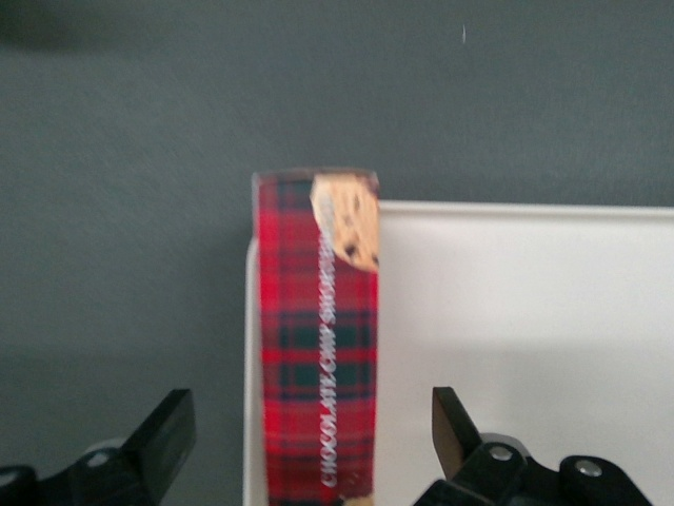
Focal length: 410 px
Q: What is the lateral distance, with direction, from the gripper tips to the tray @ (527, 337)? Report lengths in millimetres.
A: 120 millimetres right
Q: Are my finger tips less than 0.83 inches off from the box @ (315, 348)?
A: no
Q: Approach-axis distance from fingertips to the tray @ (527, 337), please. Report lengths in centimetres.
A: about 6.9 centimetres
